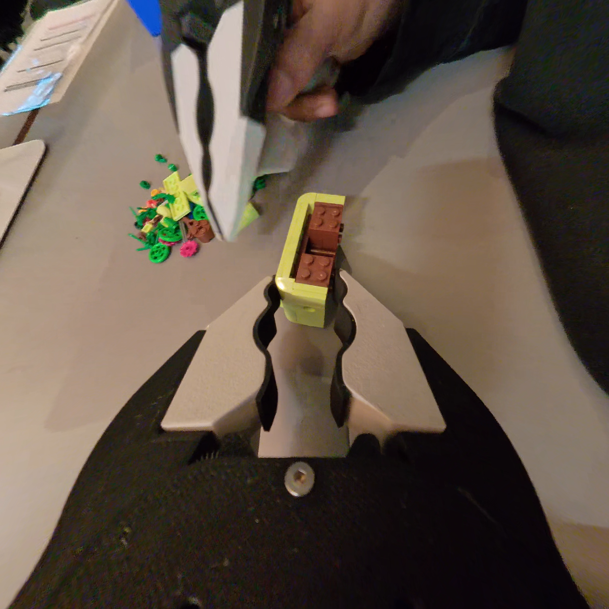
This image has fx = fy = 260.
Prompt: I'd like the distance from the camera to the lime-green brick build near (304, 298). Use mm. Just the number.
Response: 121

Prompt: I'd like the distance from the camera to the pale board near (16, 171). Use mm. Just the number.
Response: 316

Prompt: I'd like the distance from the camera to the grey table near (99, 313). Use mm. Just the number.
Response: 211

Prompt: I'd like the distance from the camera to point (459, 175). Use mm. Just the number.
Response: 175

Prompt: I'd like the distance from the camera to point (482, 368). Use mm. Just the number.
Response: 134

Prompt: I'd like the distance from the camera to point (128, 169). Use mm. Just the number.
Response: 268

